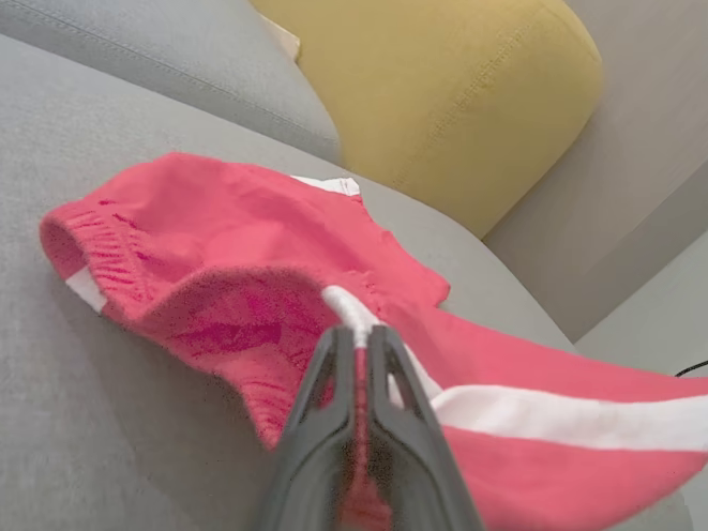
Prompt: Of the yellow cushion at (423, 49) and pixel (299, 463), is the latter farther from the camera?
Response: no

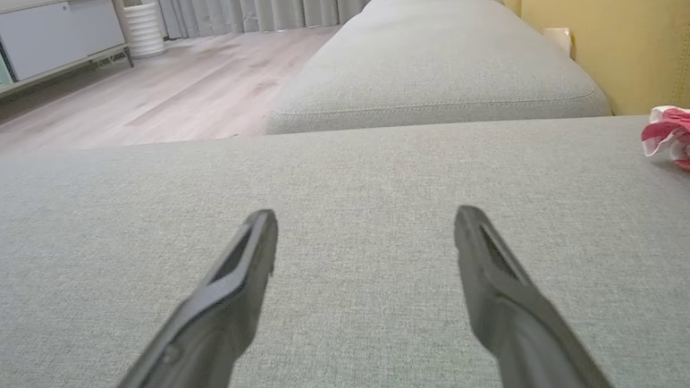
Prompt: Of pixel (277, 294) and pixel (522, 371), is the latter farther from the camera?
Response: no

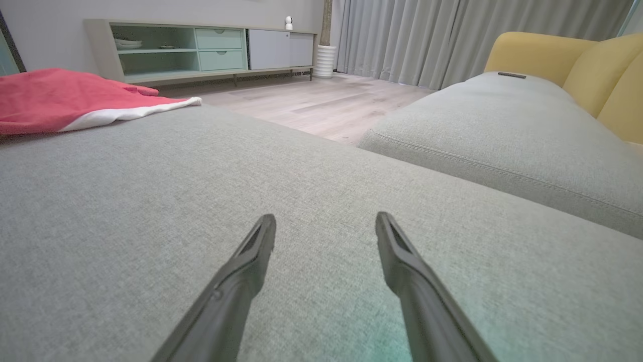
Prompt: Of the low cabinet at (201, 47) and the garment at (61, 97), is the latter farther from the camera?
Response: no

